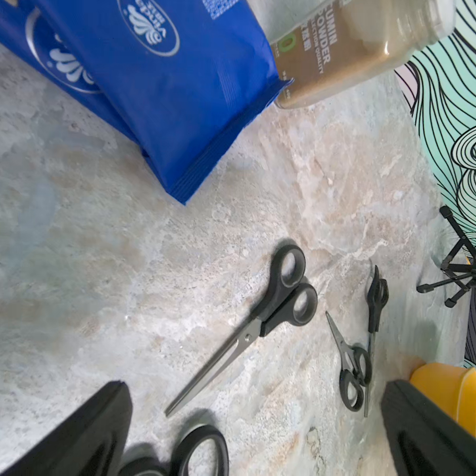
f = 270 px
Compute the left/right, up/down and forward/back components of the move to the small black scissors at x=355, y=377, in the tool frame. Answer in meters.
0.106m right, 0.162m down, 0.131m forward
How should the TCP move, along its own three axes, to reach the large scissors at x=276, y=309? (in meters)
0.014m right, 0.043m down, 0.094m forward
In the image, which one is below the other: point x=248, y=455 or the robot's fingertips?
point x=248, y=455
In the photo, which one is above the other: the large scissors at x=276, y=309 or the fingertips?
the large scissors at x=276, y=309
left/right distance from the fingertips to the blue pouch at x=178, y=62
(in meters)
0.035m left
